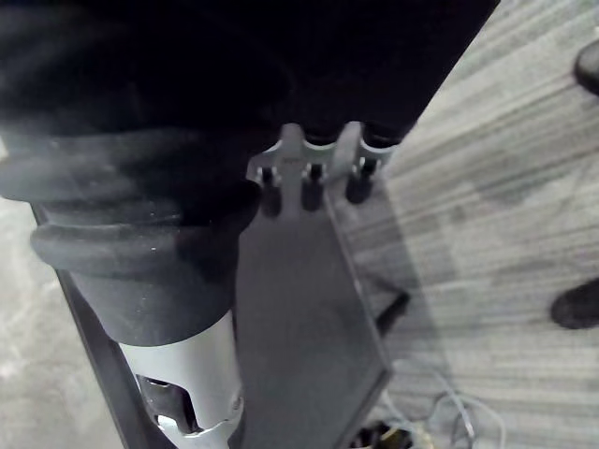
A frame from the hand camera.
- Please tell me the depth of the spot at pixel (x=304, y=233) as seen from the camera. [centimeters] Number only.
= 40.6
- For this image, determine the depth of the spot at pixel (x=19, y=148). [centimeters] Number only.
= 4.5
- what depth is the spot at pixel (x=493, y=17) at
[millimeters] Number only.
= 474
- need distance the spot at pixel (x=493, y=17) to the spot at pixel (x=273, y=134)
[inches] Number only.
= 24.8
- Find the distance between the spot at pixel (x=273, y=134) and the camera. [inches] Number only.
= 3.0
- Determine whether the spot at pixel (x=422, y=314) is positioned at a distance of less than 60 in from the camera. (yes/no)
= yes
